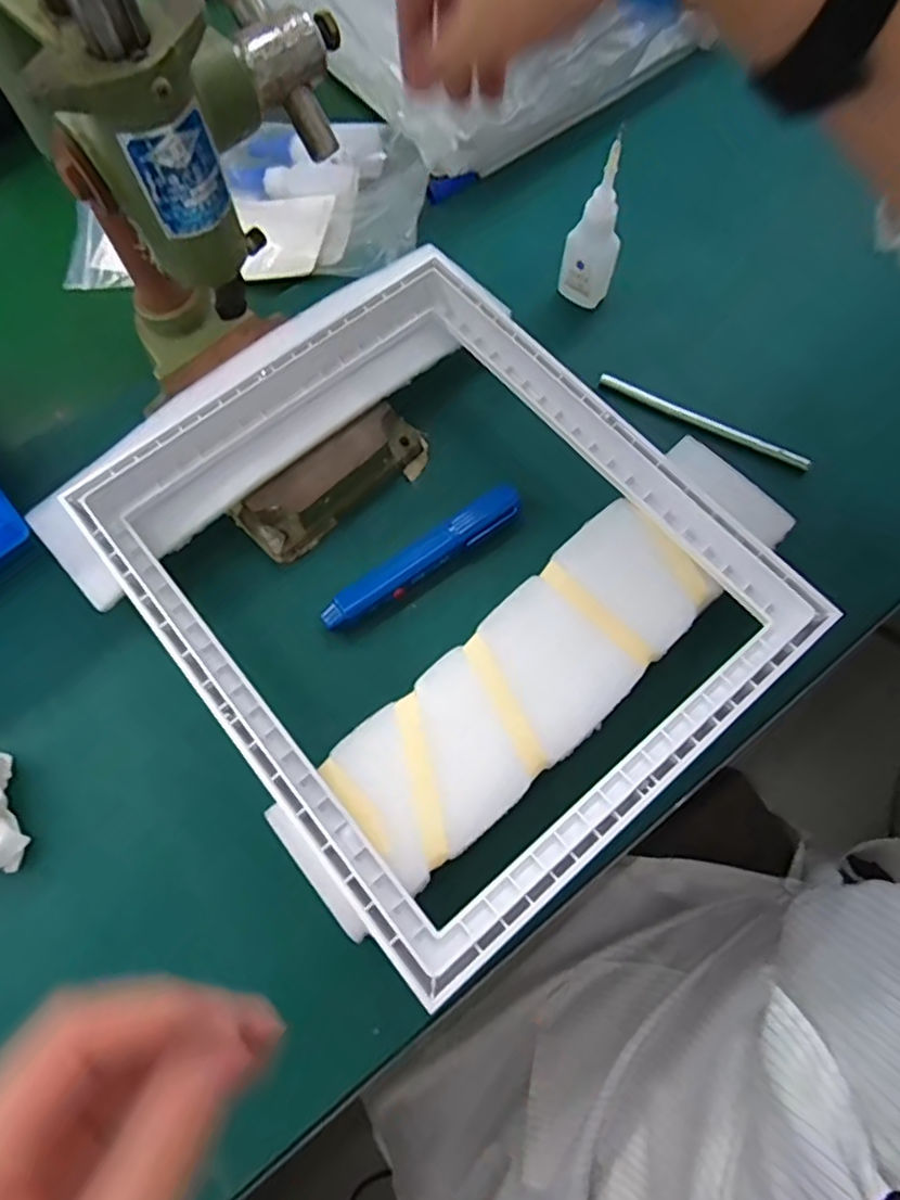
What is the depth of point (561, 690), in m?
0.356
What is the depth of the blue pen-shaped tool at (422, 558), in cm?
41.2
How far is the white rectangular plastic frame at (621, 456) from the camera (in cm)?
36.8
